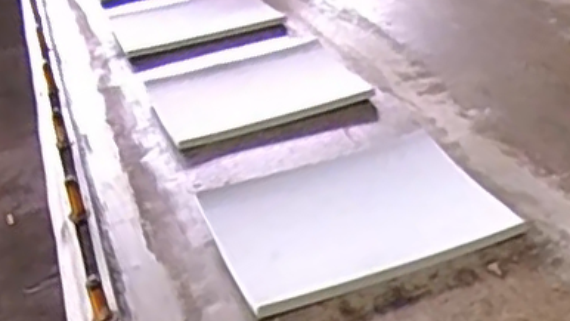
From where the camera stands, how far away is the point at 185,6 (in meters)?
1.664

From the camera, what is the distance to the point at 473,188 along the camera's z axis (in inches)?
34.04

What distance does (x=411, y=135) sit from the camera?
0.976 meters

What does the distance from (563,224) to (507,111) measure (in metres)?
0.261

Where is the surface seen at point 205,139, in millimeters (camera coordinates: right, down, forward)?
(-100, -27, 1062)

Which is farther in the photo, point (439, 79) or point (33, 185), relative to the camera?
point (33, 185)

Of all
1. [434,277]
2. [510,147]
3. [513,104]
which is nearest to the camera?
[434,277]

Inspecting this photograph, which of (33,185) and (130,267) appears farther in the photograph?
(33,185)

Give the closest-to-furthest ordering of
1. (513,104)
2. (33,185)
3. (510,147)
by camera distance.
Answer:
(510,147) → (513,104) → (33,185)

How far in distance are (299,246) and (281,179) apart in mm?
129

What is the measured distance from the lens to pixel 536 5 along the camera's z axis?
4.602ft

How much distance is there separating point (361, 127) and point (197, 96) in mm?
277

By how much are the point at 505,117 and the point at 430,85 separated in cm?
15.6

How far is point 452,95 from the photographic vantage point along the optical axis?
3.577ft

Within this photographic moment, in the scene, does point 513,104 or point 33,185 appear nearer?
point 513,104

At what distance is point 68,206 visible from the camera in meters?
0.904

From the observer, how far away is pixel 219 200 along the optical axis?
0.907 metres

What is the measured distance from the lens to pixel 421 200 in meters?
0.843

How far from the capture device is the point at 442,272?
2.486 ft

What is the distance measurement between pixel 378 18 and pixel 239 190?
0.623 metres

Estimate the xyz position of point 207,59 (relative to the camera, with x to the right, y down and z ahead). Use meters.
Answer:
(-0.121, -0.158, 1.301)

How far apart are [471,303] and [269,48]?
719 millimetres

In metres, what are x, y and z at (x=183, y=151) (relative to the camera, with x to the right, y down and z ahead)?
(-0.127, -0.012, 1.058)
